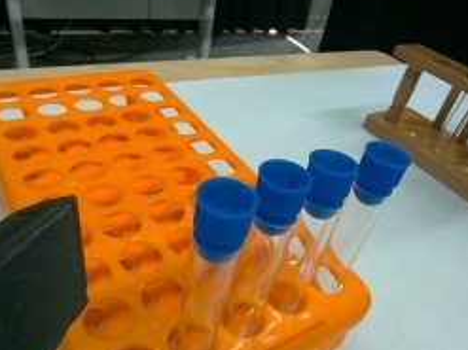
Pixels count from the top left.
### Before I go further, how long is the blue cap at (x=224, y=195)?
Around 2.3 cm.

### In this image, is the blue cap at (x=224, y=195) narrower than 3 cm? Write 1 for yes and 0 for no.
1

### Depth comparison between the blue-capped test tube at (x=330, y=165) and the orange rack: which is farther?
The orange rack.

